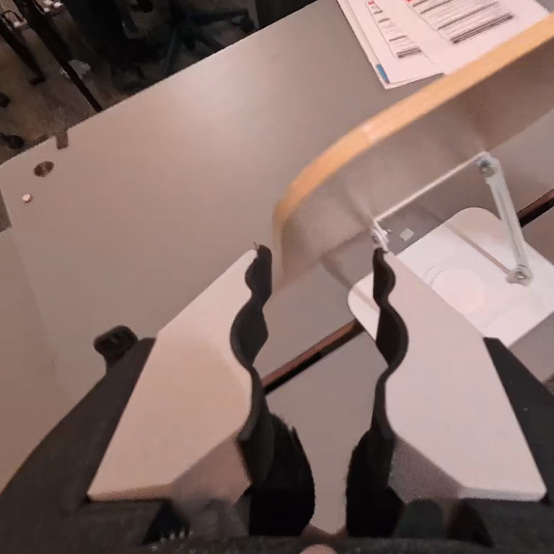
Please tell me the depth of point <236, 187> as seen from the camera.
approximately 610 mm
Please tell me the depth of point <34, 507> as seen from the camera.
approximately 64 mm
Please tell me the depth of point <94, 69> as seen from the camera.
approximately 2270 mm
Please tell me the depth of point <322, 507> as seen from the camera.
approximately 388 mm
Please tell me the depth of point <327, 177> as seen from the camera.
approximately 165 mm
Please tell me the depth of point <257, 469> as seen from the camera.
approximately 74 mm
